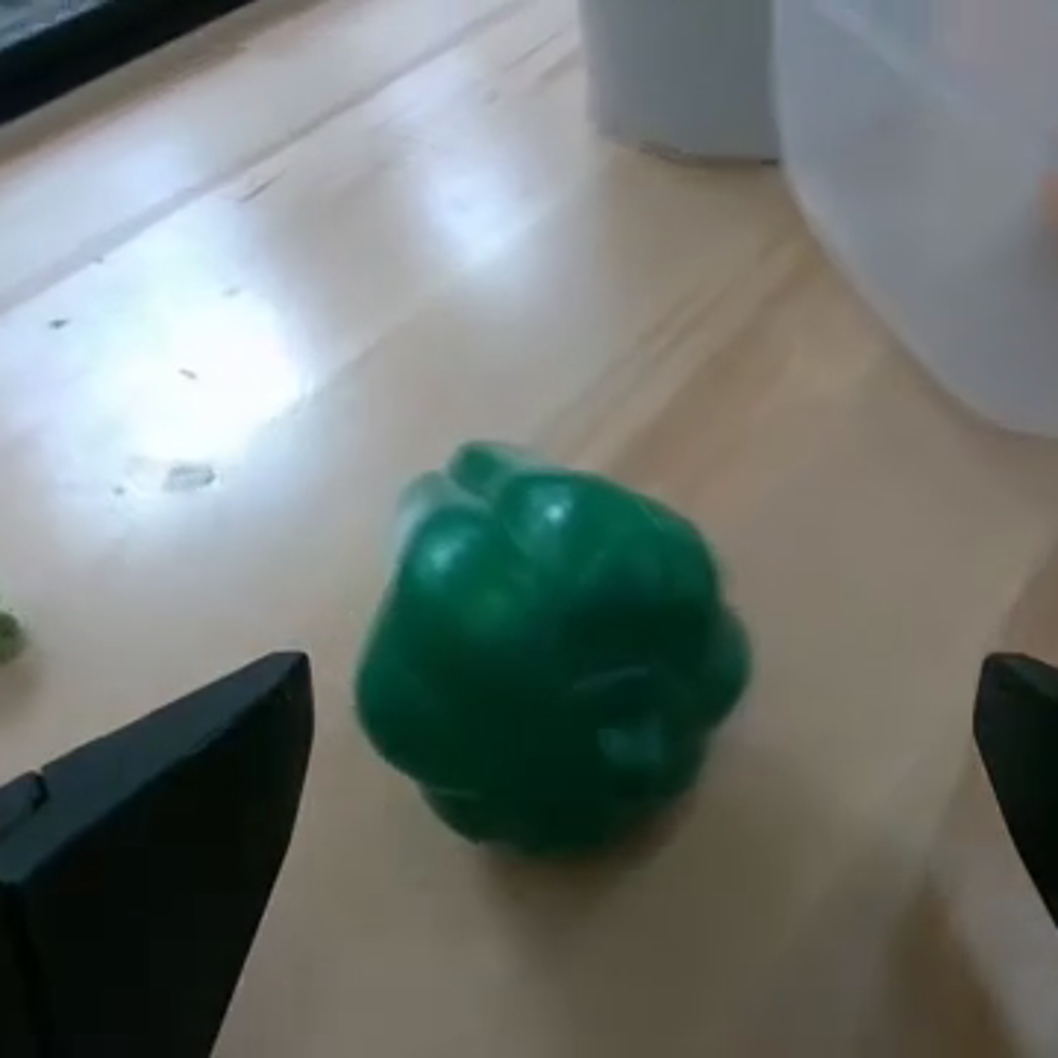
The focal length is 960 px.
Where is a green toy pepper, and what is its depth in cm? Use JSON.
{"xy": [551, 662], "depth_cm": 10.3}
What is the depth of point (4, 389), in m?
0.210
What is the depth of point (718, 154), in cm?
23.8
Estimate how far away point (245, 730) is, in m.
0.087
